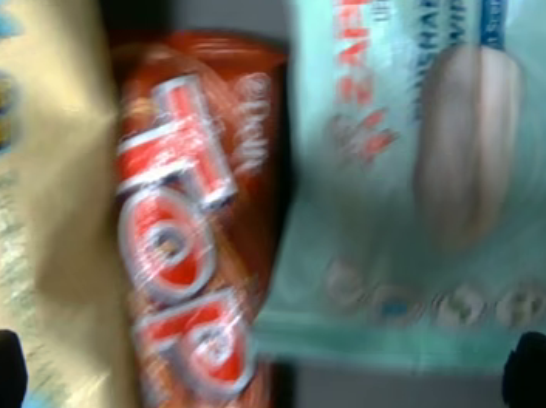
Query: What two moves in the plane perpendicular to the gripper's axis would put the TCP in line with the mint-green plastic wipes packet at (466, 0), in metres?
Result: You'd move 0.041 m to the right and 0.061 m up.
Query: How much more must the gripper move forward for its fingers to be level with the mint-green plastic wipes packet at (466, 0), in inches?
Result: Close to 1.3 in.
